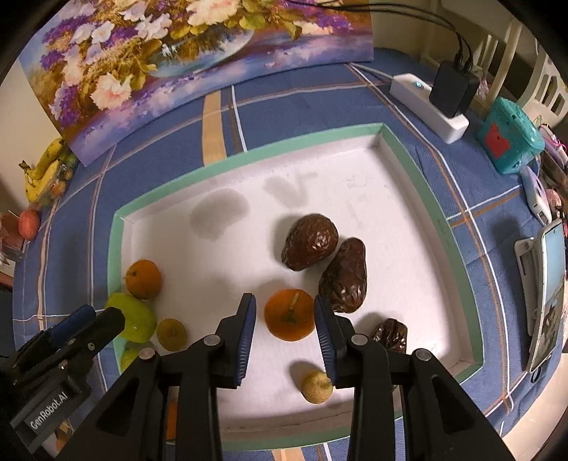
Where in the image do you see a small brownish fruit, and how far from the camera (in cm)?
(172, 333), 14.1 cm

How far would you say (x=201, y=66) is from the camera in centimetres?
22.8

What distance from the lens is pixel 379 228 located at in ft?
0.543

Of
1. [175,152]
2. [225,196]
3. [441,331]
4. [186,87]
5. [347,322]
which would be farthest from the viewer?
[186,87]

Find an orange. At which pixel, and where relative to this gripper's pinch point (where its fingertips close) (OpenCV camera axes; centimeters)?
[290,314], offset (0.3, 0.5, -0.8)

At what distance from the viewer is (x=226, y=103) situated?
0.247m

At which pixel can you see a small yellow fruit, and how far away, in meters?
(317, 386), 0.118 meters

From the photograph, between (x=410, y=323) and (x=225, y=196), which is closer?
(x=410, y=323)

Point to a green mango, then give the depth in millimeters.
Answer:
(133, 317), 137 millimeters

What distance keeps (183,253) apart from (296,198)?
0.112m

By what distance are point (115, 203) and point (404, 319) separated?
341mm

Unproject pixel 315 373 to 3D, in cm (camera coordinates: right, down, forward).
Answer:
(2.2, 8.7, 12.6)

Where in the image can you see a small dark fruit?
[389,334]

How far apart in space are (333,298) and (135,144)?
0.351 m

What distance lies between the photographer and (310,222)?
143 millimetres

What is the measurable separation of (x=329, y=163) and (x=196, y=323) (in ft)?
0.605

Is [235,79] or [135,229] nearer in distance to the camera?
[135,229]

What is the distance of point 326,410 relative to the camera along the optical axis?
12.7 cm

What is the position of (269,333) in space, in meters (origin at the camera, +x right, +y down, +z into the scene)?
(-0.010, 0.067, 0.152)

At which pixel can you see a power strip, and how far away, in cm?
(427,108), 18.4 cm

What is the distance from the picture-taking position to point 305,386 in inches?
4.77

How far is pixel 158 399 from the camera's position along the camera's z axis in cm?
4.9

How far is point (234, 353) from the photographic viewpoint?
0.072 m
